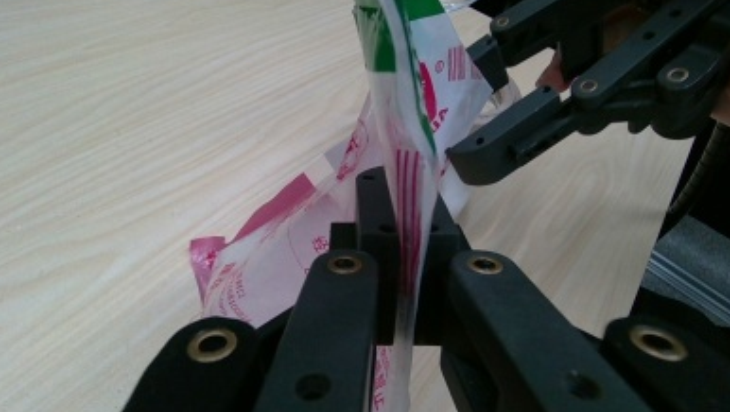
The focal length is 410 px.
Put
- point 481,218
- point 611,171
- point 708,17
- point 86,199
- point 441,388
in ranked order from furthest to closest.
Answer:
point 611,171
point 481,218
point 86,199
point 441,388
point 708,17

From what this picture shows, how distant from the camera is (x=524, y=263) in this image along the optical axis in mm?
269

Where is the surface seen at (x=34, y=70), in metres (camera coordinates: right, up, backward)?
(-0.245, 0.100, -0.300)

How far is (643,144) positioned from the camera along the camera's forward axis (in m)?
0.392

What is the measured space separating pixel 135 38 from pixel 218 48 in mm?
69

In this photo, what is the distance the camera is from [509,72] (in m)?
0.432

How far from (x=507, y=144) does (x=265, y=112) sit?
22.5 cm

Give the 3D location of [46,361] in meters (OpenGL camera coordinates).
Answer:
(-0.142, -0.069, -0.181)

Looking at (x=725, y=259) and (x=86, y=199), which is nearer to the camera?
(x=86, y=199)

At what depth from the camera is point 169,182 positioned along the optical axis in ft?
0.845

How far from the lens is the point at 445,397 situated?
20.4 cm

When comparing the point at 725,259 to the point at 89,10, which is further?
the point at 725,259

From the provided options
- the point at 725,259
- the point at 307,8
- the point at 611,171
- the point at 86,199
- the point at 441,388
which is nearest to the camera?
the point at 441,388

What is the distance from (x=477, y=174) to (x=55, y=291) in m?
0.208

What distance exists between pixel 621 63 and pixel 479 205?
16.7 cm

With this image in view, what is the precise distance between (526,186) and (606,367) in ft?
0.939

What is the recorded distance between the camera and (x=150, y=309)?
0.205 m

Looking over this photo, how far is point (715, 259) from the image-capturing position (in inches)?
53.03

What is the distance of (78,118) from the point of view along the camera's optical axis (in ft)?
0.912

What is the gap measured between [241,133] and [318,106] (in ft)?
0.230

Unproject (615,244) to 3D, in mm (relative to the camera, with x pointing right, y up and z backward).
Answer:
(181, -28, -297)

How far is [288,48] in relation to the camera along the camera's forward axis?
1.261 feet

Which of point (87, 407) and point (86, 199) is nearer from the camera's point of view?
point (87, 407)
